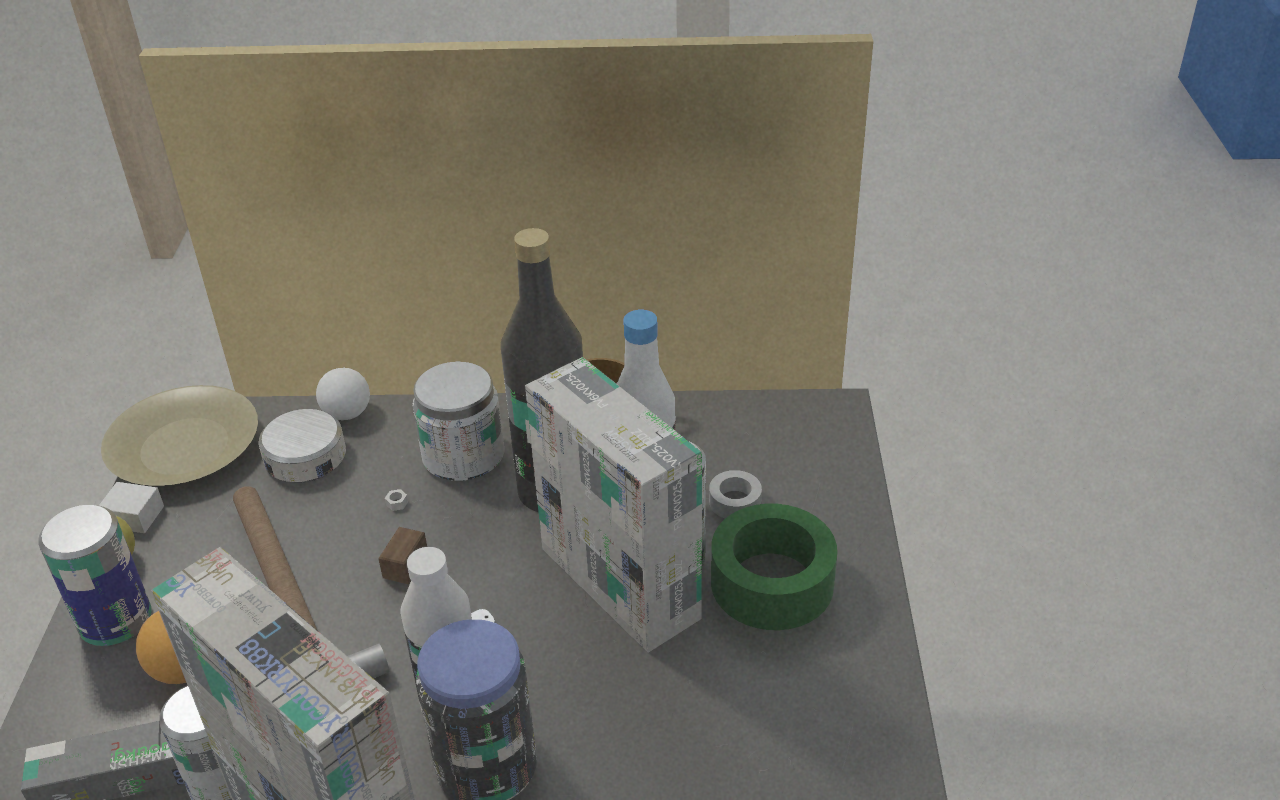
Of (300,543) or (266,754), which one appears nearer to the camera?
(266,754)

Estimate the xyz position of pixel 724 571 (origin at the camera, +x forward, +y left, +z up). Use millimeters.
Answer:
(1185, -76, -154)

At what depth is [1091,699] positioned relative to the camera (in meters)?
2.214

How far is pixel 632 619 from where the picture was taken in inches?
46.19

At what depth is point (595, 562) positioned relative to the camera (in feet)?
3.893

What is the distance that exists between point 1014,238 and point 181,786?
2.676m

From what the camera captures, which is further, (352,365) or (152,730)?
(352,365)

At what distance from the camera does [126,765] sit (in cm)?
105.6

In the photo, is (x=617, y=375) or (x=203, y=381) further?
(x=203, y=381)

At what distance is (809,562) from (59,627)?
69.8 cm

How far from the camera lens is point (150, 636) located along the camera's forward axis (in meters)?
1.130

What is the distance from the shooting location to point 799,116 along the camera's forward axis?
1.512m

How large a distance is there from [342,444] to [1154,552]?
1.693 m

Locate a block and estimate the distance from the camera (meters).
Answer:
[134,504], 1.304 meters

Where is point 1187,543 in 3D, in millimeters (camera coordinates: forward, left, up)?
(2483, -1030, -270)

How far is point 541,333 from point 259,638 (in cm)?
44.6

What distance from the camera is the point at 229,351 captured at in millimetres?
1740

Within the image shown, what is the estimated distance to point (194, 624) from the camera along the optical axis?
2.737 feet
